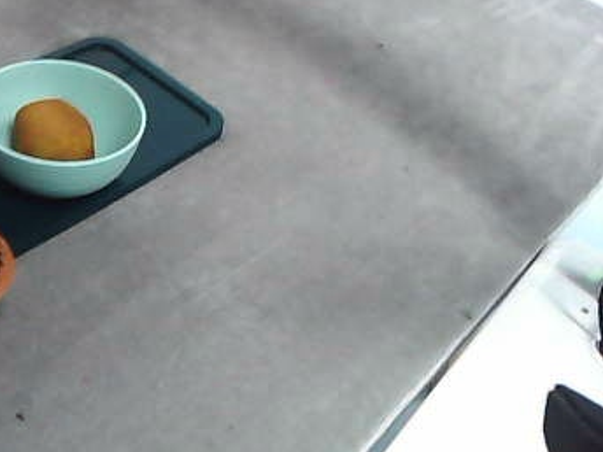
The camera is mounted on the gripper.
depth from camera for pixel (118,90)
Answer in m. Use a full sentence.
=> Pixel (118,90) lies at roughly 0.594 m from the camera.
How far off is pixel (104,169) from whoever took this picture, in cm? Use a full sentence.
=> From where the picture was taken, pixel (104,169) is about 55.2 cm away.
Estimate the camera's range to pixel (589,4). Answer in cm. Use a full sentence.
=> Pixel (589,4) appears at a camera distance of 105.5 cm.
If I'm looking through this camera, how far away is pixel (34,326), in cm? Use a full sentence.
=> The distance between the lens and pixel (34,326) is 48.9 cm.
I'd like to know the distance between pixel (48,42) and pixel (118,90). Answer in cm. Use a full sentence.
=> Between pixel (48,42) and pixel (118,90), the distance is 15.5 cm.
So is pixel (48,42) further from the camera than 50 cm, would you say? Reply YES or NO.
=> YES
